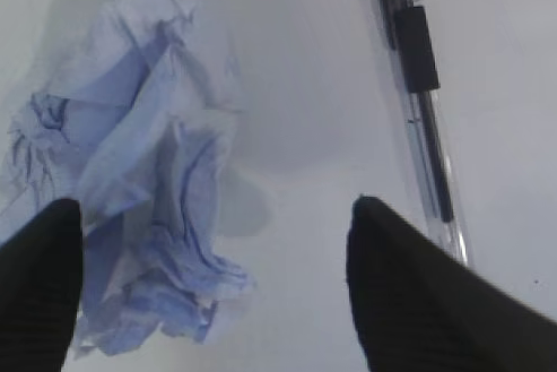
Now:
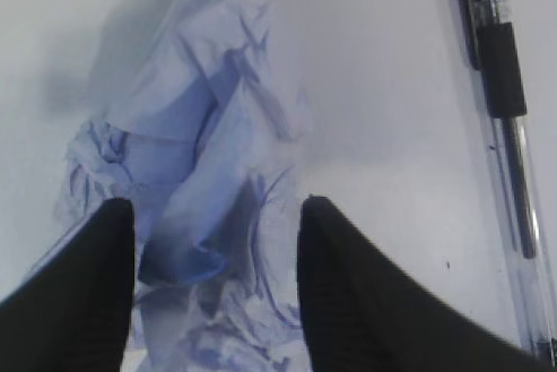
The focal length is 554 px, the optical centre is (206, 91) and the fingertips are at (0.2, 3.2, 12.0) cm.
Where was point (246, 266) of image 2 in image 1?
[174, 216]
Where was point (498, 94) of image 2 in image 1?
[413, 70]
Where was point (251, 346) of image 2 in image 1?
[179, 291]
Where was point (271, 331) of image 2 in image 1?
[198, 276]
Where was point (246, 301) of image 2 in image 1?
[174, 248]
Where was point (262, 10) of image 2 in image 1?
out of view
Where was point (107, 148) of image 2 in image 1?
[47, 116]
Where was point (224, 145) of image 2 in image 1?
[149, 98]
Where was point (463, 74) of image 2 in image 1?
[384, 55]
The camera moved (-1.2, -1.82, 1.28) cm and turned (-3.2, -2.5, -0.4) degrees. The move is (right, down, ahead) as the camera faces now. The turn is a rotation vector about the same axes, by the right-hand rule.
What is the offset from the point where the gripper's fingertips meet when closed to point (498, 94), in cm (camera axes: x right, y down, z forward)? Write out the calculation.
In image 1: (413, 70)
Lens distortion: small
Corrected for the turn = (413, 70) rotated by (3.2, 2.5, 0.4) degrees = (442, 40)
Disparity in x = 442 − 498 = -56 px
Pixels from centre = 442 − 206 = 236 px
Depth = (focal length × move right − pixels from centre × move ahead) / disparity = (554 × (-1.2) − 236 × 1.28) / (-56) = (-664.8 − 302.08) / (-56) = -966.88 / (-56) = 17.3 cm
Right of the camera = (x − centre x) × depth / focal length = (498 − 206) × 17.3 / 554 = 9.1 cm
Down from the camera = (y − centre y) × depth / focal length = (94 − 91) × 17.3 / 554 = 0.1 cm
Offset = (right, down, depth) − fingertips = (9.1, 0.1, 17.3) − (0.2, 3.2, 12.0) = (8.9, -3.1, 5.3) cm
Between the fingers? no
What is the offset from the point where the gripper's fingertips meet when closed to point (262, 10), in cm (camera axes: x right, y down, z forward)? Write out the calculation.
In image 1: out of view, so can't triangulate
Estimated depth ≈ 16.0 cm
Right of the camera = (x − centre x) × depth / focal length = (262 − 206) × 16.0 / 554 = 1.6 cm
Down from the camera = (y − centre y) × depth / focal length = (10 − 91) × 16.0 / 554 = -2.3 cm
Offset = (right, down, depth) − fingertips = (1.6, -2.3, 16.0) − (0.2, 3.2, 12.0) = (1.4, -5.5, 4.0) cm
Between the fingers? no
